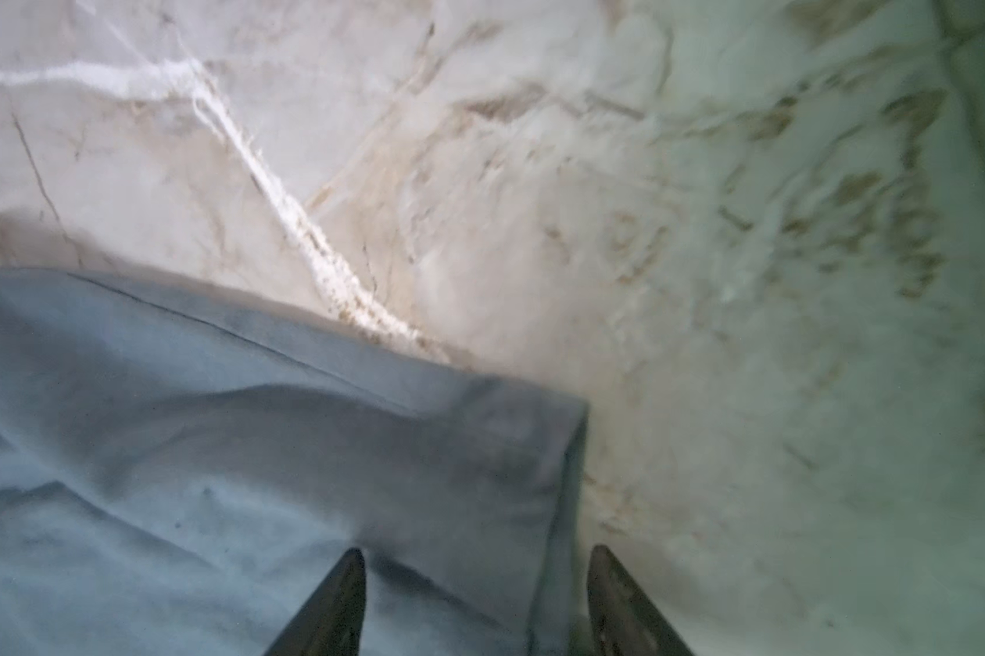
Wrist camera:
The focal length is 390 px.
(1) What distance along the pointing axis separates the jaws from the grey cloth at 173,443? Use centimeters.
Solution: 3.5 cm.
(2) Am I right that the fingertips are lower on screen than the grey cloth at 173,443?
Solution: Yes.
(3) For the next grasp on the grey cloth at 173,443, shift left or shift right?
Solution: Left.
